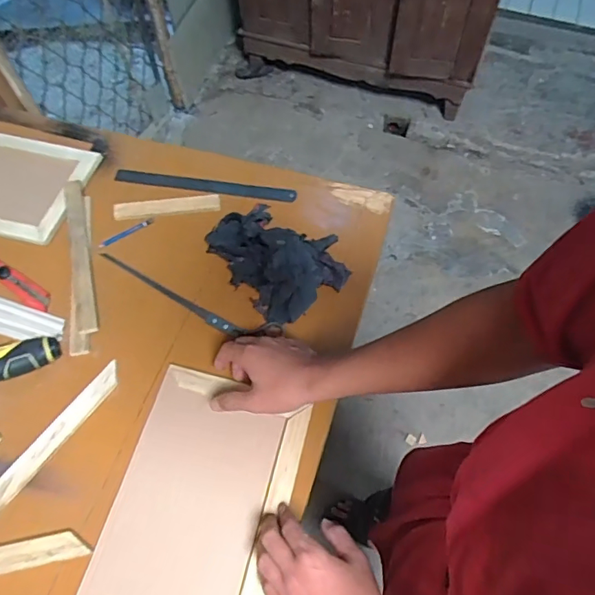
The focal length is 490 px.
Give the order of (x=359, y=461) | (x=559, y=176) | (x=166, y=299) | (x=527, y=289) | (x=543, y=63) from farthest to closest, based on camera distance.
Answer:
(x=543, y=63)
(x=559, y=176)
(x=359, y=461)
(x=166, y=299)
(x=527, y=289)

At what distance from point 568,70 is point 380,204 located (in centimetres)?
185.7

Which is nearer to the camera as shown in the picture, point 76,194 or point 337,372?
point 337,372

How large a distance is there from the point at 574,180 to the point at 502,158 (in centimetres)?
28.1

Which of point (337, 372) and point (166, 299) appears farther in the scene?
point (166, 299)

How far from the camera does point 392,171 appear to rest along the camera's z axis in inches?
74.91

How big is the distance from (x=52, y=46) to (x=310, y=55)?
943 millimetres

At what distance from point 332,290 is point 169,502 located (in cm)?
37.0

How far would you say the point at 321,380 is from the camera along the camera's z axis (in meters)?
0.53

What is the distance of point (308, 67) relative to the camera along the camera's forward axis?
2.07 metres

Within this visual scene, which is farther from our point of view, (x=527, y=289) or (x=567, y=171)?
(x=567, y=171)

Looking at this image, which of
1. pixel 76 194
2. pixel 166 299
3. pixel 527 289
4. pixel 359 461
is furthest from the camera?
pixel 359 461

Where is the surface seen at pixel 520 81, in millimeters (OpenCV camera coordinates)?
(953, -920, 2091)

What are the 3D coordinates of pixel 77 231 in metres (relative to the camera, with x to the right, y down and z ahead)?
(-0.351, -0.104, 0.779)

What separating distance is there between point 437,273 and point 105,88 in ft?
4.40

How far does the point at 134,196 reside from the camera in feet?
2.74

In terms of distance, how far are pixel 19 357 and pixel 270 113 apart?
5.413ft

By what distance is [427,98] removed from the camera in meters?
2.04

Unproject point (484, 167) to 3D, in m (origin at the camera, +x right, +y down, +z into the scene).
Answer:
(0.747, -0.520, 1.955)

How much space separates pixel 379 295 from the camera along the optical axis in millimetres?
1649

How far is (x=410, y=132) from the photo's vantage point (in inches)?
81.89

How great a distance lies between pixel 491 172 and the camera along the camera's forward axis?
1.94 metres

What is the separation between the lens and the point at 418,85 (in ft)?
6.42
